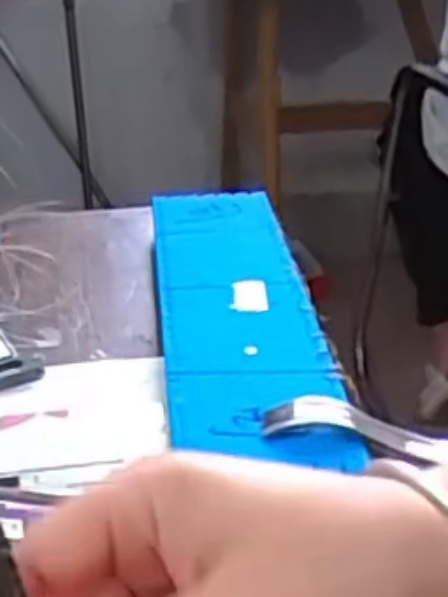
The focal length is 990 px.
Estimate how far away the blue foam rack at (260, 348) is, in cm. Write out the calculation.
Edge pixels: (261, 191), (261, 459)
Real span ≈ 14.9 cm
Span in pixels = 459 - 191 = 268 px
Depth = focal length * real span / span in pixels = 990 * 14.9 / 268 = 55.0 cm
